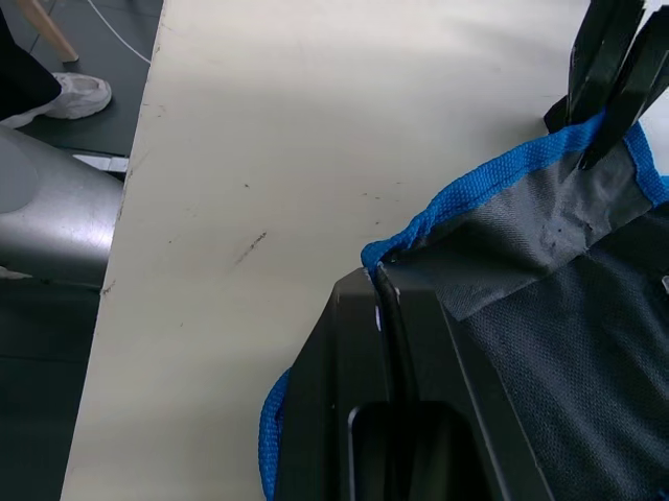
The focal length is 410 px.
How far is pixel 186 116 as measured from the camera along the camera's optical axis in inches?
5.88

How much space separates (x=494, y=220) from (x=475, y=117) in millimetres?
77

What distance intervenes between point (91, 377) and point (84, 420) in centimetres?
1.0

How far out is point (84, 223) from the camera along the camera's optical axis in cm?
28.3

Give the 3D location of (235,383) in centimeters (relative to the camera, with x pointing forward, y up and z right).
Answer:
(11.3, -3.8, -2.7)

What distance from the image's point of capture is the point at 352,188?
0.147 meters

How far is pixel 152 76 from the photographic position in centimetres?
15.3

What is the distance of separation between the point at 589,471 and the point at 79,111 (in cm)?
115.2

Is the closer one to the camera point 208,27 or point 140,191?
point 140,191

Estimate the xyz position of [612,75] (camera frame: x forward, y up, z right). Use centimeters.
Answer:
(13.2, 5.5, 9.0)

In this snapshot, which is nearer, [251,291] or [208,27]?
[251,291]

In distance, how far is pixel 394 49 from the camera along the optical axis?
185 mm

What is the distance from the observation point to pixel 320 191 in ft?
0.476

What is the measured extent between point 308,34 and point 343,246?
0.104m

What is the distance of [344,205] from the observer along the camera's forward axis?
0.470ft

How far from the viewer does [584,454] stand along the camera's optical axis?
0.347 feet

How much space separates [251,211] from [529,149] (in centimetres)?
9.1

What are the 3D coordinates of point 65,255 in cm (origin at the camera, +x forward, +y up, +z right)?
(28.3, -0.7, -18.7)

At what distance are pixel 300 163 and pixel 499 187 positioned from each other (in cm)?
6.9

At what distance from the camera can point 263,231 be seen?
135mm

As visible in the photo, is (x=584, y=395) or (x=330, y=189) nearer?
(x=584, y=395)
